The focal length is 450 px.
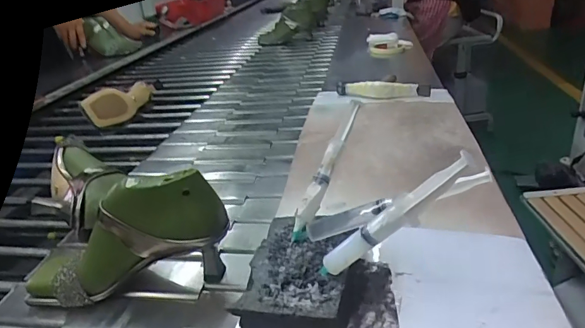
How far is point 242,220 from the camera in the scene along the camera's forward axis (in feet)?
1.97

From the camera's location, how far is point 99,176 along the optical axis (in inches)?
24.91

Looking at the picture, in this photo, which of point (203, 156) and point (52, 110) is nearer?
point (203, 156)

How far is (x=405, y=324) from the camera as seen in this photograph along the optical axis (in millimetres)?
337

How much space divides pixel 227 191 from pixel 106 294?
0.24m

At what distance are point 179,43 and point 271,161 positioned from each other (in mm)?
1504

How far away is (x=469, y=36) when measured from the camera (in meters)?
2.15

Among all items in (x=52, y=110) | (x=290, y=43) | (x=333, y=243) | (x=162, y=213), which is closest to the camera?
(x=333, y=243)

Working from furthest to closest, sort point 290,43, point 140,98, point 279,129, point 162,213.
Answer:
point 290,43 > point 140,98 > point 279,129 > point 162,213

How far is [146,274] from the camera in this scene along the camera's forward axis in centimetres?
50.6

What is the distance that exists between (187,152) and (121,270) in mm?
400

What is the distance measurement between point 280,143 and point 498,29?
1.90m

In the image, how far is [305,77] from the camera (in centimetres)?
125.0

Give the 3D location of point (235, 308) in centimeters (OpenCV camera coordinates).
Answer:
(-4.1, 10.5, 32.2)

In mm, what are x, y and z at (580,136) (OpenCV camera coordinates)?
(1123, -107, 1738)

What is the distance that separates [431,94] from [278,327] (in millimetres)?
612

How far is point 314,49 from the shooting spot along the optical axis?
177.0 cm

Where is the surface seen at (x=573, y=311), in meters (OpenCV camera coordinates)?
(0.612, 0.321, 0.969)

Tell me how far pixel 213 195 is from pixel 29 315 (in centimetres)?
23.3

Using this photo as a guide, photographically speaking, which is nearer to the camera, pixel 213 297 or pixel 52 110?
pixel 213 297

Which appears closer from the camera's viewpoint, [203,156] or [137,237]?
[137,237]

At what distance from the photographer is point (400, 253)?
406 millimetres

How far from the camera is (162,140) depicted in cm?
89.5
